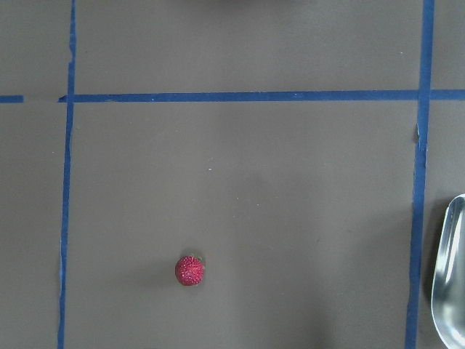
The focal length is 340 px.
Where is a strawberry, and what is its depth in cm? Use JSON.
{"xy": [189, 269], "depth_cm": 36.1}
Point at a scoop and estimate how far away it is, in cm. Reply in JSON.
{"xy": [447, 294], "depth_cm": 30.2}
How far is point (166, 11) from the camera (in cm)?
39.1
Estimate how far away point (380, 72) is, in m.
0.34
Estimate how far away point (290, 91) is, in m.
0.36
